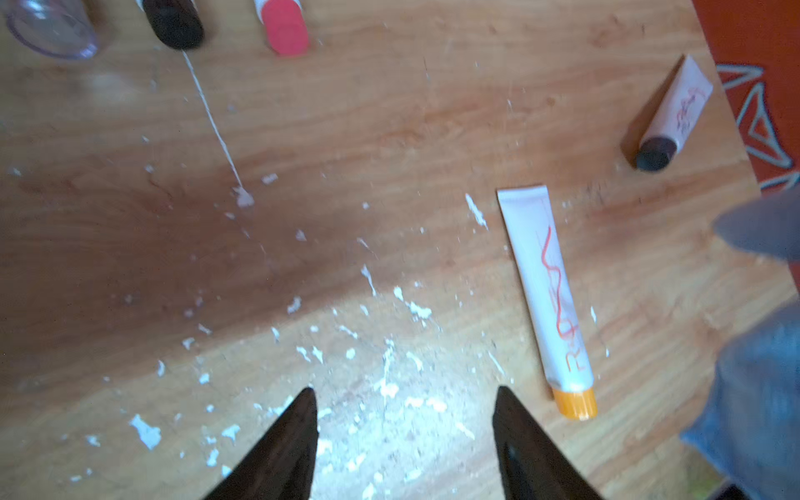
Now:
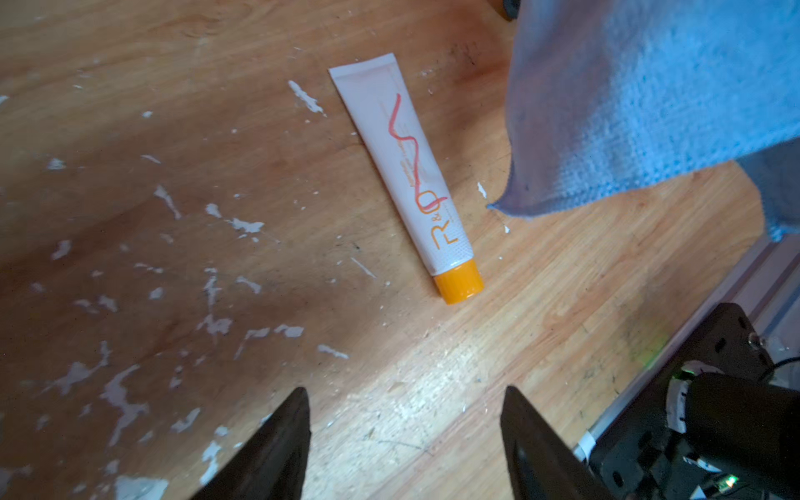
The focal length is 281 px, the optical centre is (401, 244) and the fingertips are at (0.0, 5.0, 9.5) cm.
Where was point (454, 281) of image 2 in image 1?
[575, 401]
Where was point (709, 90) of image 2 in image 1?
out of view
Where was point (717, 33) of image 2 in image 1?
out of view
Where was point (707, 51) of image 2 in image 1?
out of view
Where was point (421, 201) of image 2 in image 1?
[561, 328]
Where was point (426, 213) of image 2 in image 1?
[564, 339]
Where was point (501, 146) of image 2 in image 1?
[613, 277]
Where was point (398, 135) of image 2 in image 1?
[548, 264]
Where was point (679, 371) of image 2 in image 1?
out of view
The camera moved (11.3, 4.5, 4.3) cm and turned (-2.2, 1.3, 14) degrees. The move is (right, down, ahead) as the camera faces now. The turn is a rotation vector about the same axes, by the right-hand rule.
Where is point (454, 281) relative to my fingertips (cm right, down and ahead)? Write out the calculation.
Same point in image 1: (575, 401)
Lens distortion: small
Without the rotation = (575, 401) rotated by (2.2, -1.3, -14) degrees = (594, 341)
Shift in x = 594 − 454 = 140 px
Pixels from centre = 594 − 401 = 193 px
Depth = (focal length × move right − pixels from centre × move ahead) / shift = (281 × 11.3 − 193 × 4.3) / 140 = (3175.3 − 829.9) / 140 = 2345.4 / 140 = 16.8 cm
Right of the camera = (x − centre x) × depth / focal length = (454 − 401) × 16.8 / 281 = 3.2 cm
Down from the camera = (y − centre y) × depth / focal length = (281 − 244) × 16.8 / 281 = 2.2 cm
From the fingertips = (right, down, depth) − fingertips = (3.2, 2.2, 16.8) − (0.0, 5.0, 9.5) = (3.2, -2.8, 7.3) cm
Between the fingers? no
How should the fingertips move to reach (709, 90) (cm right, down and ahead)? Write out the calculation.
Same point in image 1: out of view, so can't triangulate
Estimated depth ≈ 8.7 cm
Right of the camera ≈ 9.6 cm
Down from the camera ≈ -4.5 cm
From the fingertips = (right, down, depth) − fingertips = (9.6, -4.5, 8.7) − (0.0, 5.0, 9.5) = (9.6, -9.5, -0.8) cm
Between the fingers? no
